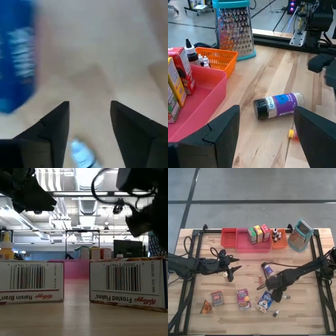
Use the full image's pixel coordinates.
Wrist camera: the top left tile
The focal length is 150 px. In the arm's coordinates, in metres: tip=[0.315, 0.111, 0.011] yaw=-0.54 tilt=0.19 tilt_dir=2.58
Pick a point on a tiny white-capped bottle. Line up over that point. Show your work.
Tiny white-capped bottle: at (82, 154)
Where the gripper would land: (96, 97)
Error right in the image ~ -0.010 m
Error up in the image ~ -0.062 m
Image right, in the arm's axes = (cos(yaw), sin(yaw)) = (cos(-0.54), sin(-0.54)) = (0.858, -0.514)
Image up, in the arm's axes = (-sin(yaw), cos(yaw)) = (0.514, 0.858)
Move = error right * image right + error up * image up = -0.010 * (0.858, -0.514) + (-0.062) * (0.514, 0.858) = (-0.040, -0.048) m
New position = tip + move = (0.315, 0.111) + (-0.040, -0.048) = (0.275, 0.063) m
Length of the move = sqrt((-0.040)**2 + (-0.048)**2) = 0.062 m
Lined up before the move (within 0.02 m)? 0.062 >= 0.02, so no
